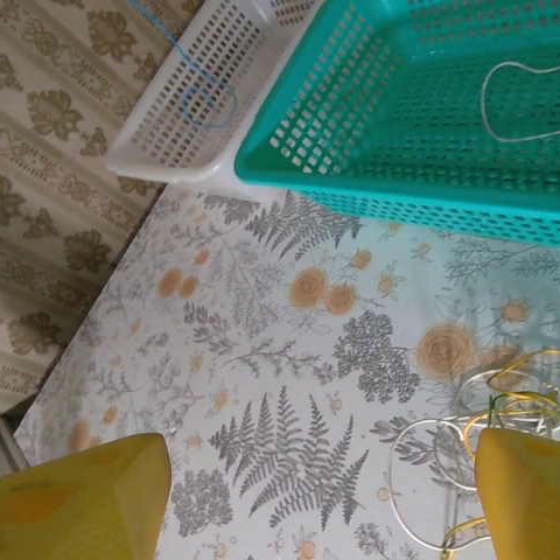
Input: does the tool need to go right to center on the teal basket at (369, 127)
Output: yes
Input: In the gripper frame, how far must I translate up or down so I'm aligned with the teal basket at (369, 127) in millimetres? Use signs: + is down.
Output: -17
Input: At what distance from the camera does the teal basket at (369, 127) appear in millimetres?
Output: 455
